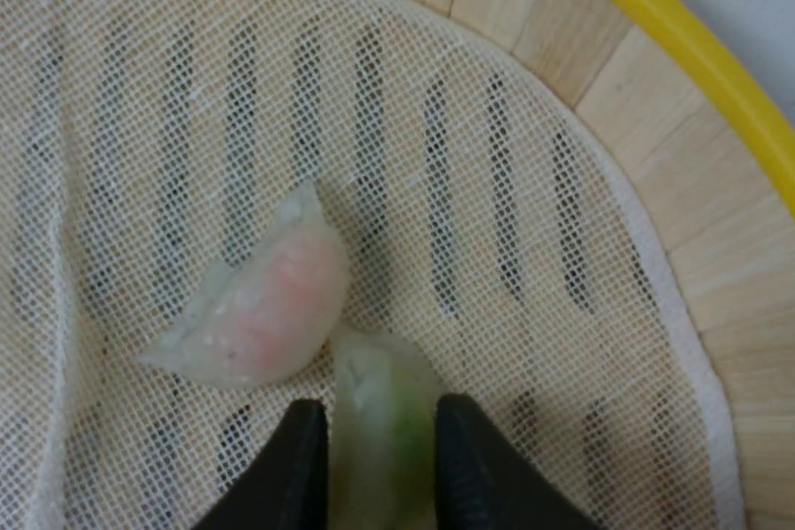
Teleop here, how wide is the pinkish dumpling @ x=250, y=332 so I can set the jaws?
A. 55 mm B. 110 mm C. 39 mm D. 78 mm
C

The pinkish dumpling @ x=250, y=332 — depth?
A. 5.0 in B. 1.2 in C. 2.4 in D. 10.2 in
A

